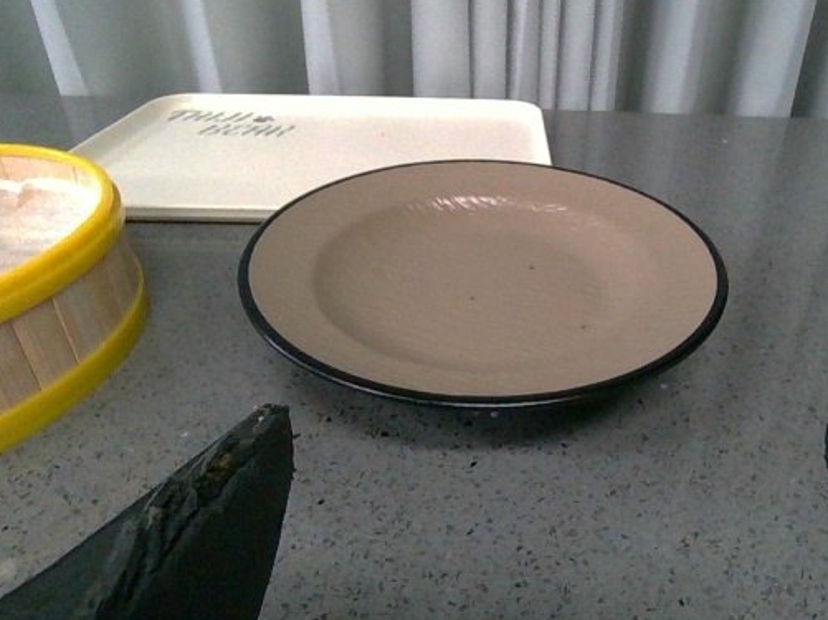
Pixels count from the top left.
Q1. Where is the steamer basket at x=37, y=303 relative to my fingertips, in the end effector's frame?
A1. Left: 18.8 cm, down: 6.8 cm, forward: 14.2 cm.

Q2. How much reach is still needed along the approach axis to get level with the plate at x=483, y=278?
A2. 21.9 cm.

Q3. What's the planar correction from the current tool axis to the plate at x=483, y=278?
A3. Left: 1.3 cm, down: 10.2 cm.

